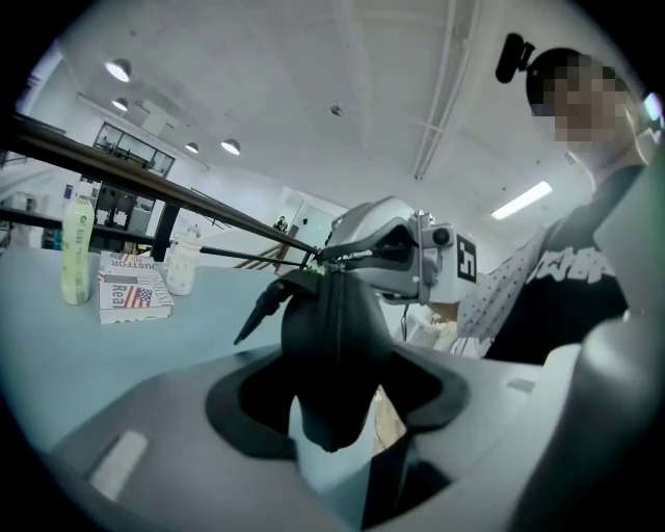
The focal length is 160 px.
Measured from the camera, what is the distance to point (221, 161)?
14.138 feet

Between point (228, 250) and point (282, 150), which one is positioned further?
point (282, 150)

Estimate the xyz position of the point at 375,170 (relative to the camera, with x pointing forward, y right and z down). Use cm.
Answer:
(333.0, 92.5, -225.6)

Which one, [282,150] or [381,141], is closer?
[381,141]

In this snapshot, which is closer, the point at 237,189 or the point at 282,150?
the point at 282,150

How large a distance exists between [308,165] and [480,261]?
4.869 metres

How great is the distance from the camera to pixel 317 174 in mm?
3721

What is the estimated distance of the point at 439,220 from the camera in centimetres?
307.0

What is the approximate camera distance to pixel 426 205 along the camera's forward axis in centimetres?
311.7

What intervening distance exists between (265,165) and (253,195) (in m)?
1.018

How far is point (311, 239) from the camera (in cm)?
569.7

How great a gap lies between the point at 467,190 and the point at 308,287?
13.166ft

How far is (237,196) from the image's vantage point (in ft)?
14.801

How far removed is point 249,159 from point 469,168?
584.8 centimetres

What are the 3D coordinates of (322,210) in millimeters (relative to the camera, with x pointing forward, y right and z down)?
(5650, -519, -2076)

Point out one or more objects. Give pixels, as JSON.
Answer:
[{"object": "black glasses case", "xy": [336, 322]}]

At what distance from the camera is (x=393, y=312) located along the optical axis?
3706 mm

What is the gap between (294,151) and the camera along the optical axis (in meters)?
3.755
